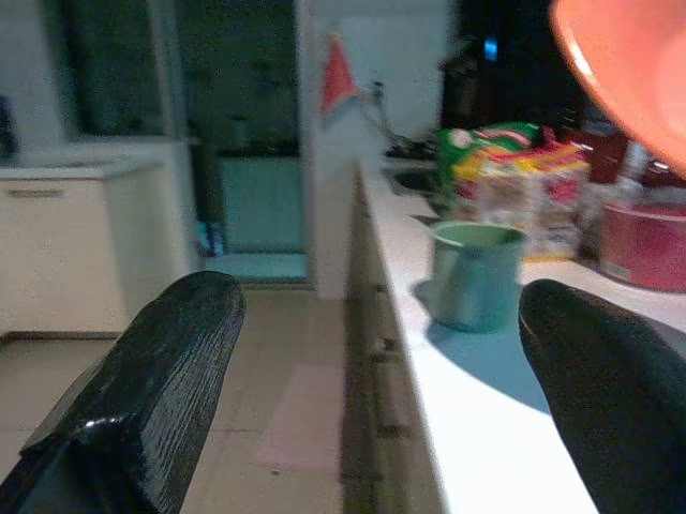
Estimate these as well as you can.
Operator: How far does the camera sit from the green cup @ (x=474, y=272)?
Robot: 14 inches
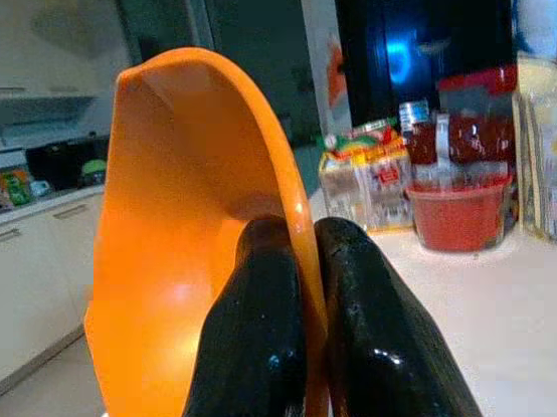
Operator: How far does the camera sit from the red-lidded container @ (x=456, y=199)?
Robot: 19 inches
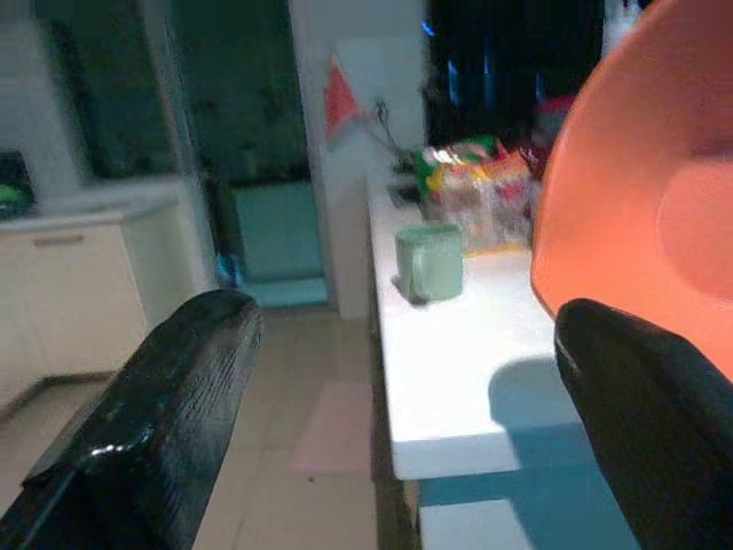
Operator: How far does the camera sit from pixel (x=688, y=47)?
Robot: 9 inches
